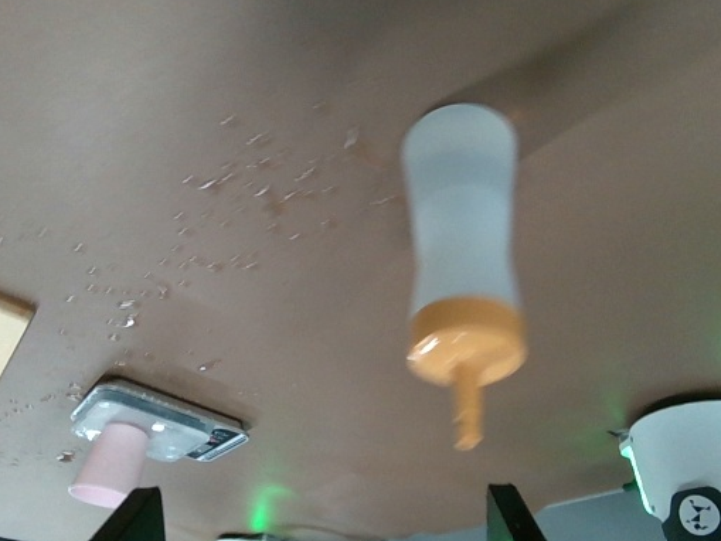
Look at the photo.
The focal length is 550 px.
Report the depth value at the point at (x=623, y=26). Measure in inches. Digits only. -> 11.3
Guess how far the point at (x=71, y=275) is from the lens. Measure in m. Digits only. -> 0.502
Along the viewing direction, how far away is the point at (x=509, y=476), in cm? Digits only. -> 81.2
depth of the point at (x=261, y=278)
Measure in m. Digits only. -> 0.481
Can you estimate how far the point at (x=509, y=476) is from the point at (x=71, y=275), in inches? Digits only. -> 25.8
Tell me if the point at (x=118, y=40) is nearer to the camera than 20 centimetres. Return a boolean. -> false
